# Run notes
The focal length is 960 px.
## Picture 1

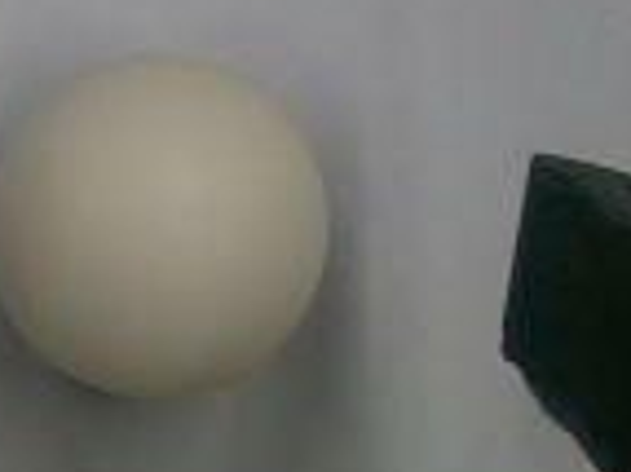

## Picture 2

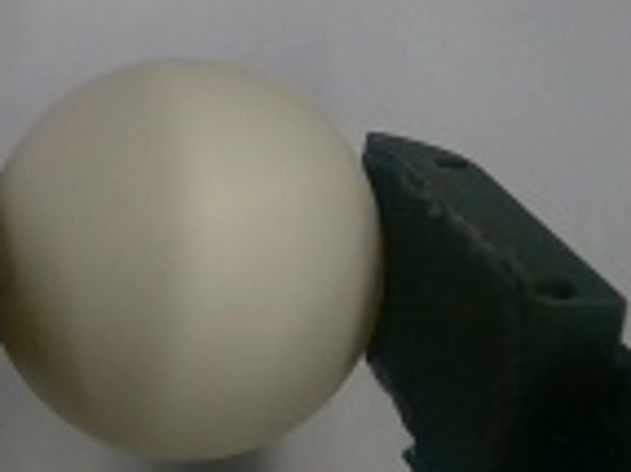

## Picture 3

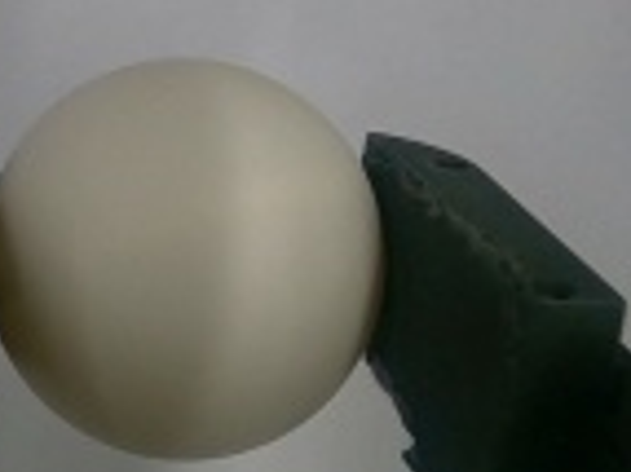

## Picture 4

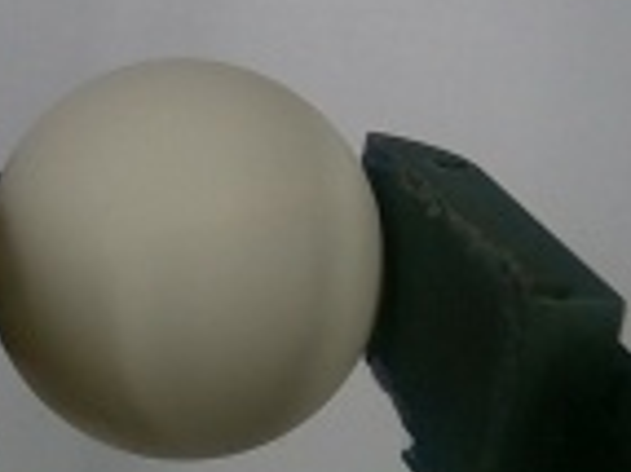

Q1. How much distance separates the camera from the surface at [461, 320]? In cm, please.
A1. About 7.8cm

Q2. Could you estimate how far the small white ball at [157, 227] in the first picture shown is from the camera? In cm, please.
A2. About 10.0cm

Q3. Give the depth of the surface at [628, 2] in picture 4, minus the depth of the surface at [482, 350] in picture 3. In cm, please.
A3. 22.8cm

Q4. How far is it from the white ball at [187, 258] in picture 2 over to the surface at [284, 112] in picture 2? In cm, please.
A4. About 1.8cm

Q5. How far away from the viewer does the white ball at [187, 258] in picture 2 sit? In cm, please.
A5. About 7.5cm

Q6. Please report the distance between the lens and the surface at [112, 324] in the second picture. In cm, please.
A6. About 7.5cm

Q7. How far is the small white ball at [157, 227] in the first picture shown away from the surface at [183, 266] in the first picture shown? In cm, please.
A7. About 0.5cm

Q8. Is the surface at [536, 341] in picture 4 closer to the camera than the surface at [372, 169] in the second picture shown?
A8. Yes

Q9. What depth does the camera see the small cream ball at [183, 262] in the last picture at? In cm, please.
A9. About 7.7cm

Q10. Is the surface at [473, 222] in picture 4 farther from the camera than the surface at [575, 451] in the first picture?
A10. No

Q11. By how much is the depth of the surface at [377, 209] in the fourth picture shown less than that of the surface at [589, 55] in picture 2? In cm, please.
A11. 6.6cm

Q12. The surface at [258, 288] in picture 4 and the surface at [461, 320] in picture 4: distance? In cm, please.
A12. About 1.6cm

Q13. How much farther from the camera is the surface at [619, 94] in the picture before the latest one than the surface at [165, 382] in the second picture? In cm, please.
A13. 13.0cm

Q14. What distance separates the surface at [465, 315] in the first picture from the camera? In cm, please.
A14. About 14.5cm

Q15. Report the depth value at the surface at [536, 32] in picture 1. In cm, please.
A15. About 15.0cm

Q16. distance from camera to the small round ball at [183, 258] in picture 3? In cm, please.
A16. About 7.6cm

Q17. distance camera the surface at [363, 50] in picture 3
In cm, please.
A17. About 20.5cm

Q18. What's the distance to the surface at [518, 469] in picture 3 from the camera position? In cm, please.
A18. About 7.5cm

